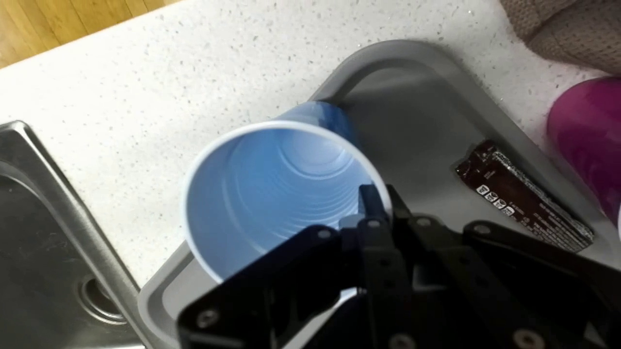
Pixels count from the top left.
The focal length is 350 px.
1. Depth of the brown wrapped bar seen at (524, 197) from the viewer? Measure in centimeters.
26.4 centimeters
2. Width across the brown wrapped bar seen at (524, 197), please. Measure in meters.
0.031 meters
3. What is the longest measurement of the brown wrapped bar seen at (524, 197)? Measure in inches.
4.7 inches
